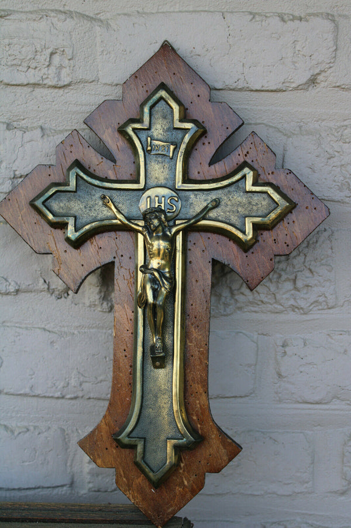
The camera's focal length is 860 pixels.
Prompt: What's the depth to the jesus figure at x=157, y=261? A rough figure will do. Write numbers in words.
Response: Seven hundred fourteen millimetres

Prompt: What's the camera's distance to the white brick at x=224, y=48? A rough figure will do. Write numbers in words.
Response: Seven hundred sixty-nine millimetres

Prompt: How far does the camera sit from the brass cross overlay at x=183, y=204? A rough figure will do. Write numbers in words.
Response: Seven hundred twenty-eight millimetres

